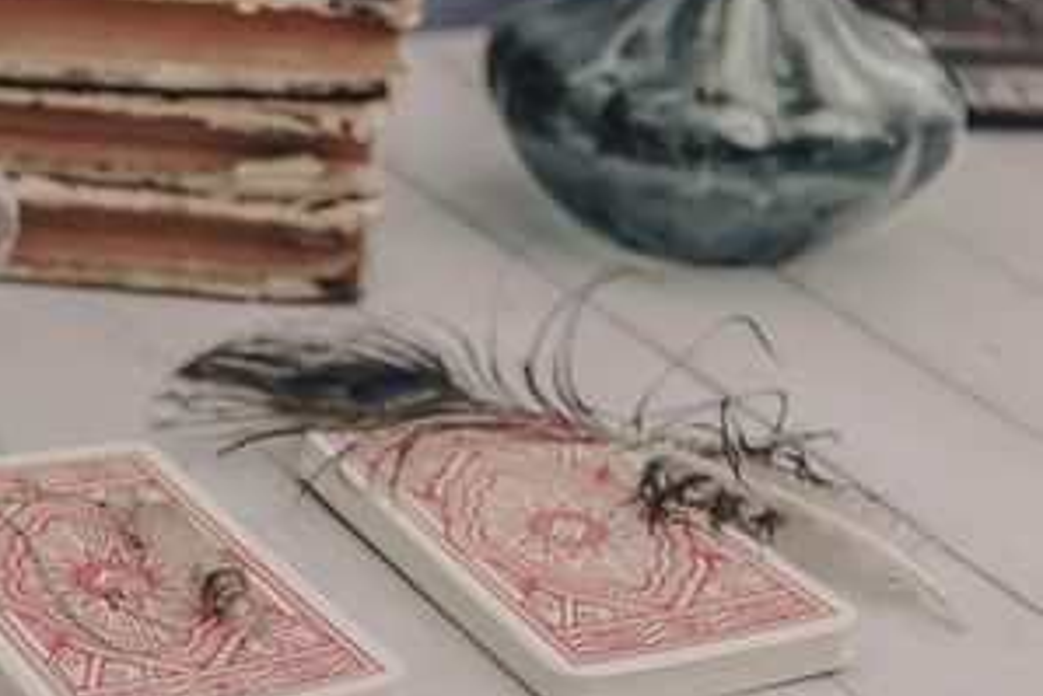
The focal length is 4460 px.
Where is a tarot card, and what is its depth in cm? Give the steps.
Location: (565, 550)
Edge pixels: (306, 459), (831, 641)
Apparent size = √((831 − 306)² + (641 − 459)²) = 556 px
Actual size ≈ 11.5 cm
Distance from the camera = focal length × actual size / apparent size = 4460 × 11.5 / 556 = 92.2 cm
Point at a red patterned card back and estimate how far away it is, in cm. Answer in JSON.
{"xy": [113, 592], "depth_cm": 89.4}
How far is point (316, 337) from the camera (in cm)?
103.8
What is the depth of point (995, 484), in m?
0.993
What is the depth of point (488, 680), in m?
0.897
